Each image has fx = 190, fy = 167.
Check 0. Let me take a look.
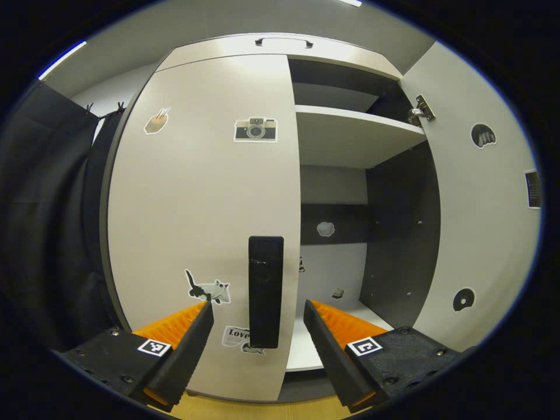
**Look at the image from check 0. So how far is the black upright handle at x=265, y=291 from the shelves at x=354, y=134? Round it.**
My estimate is 32 centimetres.

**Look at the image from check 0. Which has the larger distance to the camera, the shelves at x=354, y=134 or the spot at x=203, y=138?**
My answer is the shelves at x=354, y=134.

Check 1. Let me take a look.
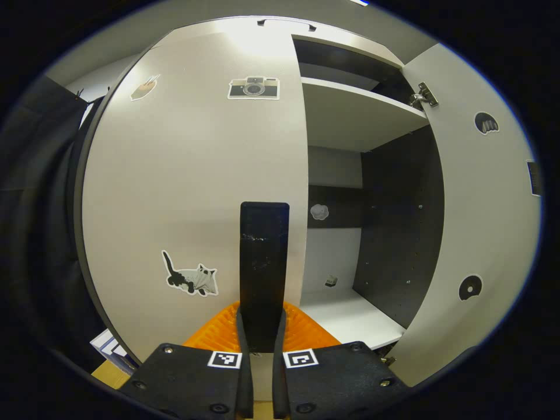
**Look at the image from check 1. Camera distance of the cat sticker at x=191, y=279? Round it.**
Maybe 15 centimetres.

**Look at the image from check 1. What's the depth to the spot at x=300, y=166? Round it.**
Maybe 16 centimetres.

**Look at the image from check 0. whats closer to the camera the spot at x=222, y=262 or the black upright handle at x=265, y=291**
The black upright handle at x=265, y=291 is nearer.

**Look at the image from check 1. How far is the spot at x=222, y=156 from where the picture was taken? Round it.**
I'd say 15 centimetres.

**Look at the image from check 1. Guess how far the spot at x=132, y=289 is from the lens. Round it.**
Estimated at 14 centimetres.

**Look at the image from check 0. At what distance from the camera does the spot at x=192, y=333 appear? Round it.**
Somewhere near 8 centimetres.

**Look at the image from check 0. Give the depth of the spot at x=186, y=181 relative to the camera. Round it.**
It's roughly 19 centimetres from the lens.

